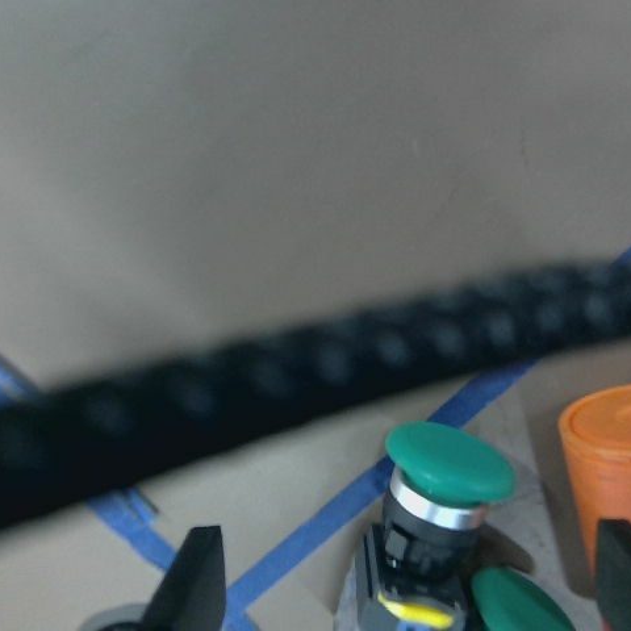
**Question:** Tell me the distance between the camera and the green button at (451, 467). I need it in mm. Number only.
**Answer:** 170

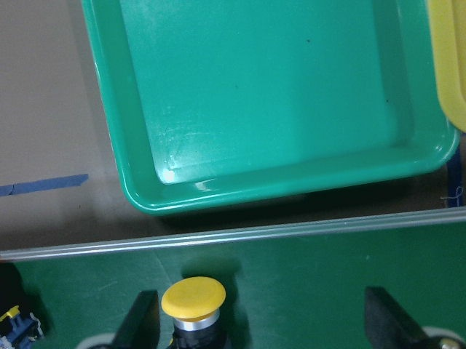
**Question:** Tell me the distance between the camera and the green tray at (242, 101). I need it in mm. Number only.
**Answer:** 271

